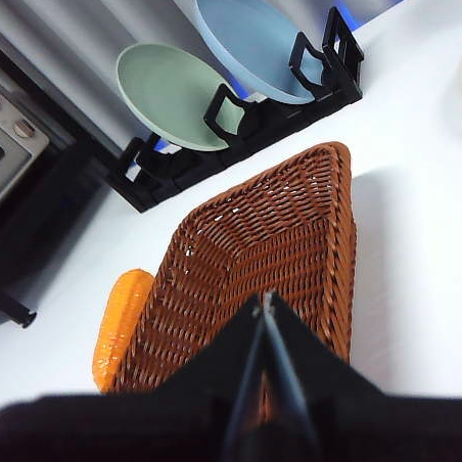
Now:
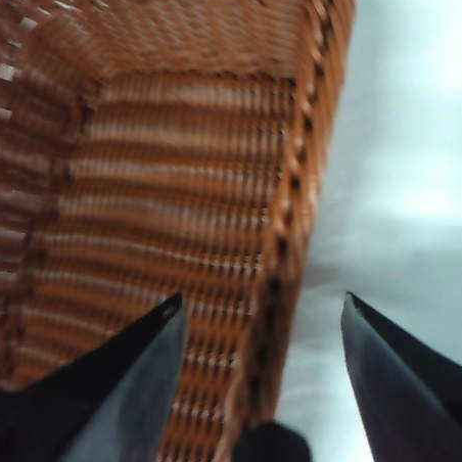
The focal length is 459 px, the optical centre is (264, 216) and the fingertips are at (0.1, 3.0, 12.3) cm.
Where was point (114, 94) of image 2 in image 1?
[241, 260]
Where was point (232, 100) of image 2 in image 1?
[306, 236]
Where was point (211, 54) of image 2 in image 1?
[291, 218]
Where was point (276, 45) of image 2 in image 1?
[321, 197]
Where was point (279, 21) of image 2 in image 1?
[320, 183]
